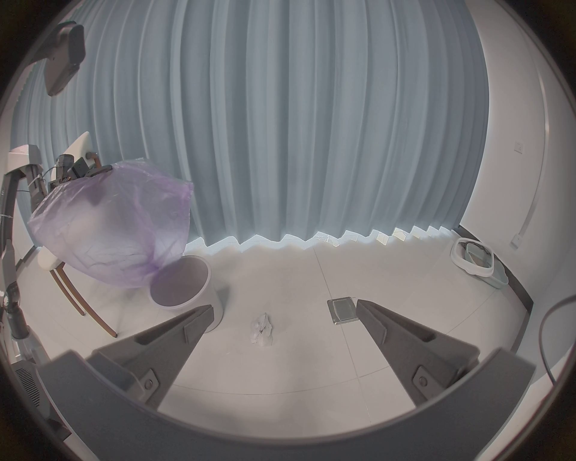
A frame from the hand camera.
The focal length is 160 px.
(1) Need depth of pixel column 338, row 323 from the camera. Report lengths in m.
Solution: 0.518 metres
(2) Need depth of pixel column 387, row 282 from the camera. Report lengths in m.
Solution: 0.646 metres
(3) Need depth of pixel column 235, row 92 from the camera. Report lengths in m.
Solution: 0.490 metres
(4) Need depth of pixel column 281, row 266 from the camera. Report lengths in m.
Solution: 0.779 metres
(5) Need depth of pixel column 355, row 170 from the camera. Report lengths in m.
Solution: 0.705 metres
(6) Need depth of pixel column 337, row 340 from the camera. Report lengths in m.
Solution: 0.467 metres
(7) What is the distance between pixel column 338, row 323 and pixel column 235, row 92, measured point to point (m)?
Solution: 1.006 metres
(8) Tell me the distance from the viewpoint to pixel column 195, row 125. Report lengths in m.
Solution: 0.539 metres
